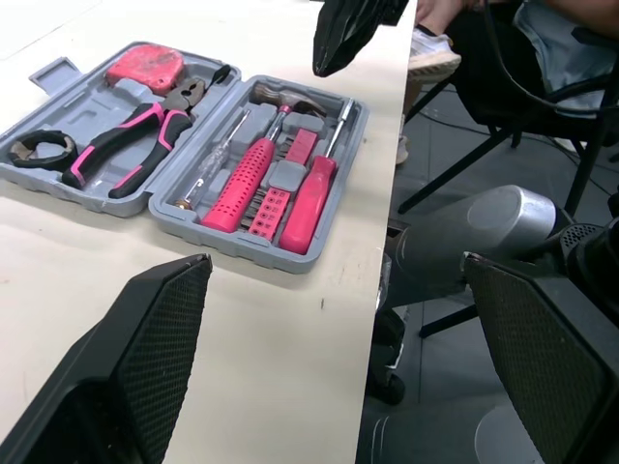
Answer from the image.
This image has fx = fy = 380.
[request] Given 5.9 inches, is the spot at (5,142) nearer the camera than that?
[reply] No.
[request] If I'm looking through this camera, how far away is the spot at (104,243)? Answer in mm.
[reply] Somewhere near 242 millimeters.
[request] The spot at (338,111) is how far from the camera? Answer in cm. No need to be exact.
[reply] Approximately 35 centimeters.
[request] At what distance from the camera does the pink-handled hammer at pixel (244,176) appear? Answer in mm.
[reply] Looks like 268 millimeters.
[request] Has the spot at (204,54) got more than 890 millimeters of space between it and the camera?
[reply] No.
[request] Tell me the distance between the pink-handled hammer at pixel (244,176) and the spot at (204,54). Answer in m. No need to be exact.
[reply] approx 0.22 meters
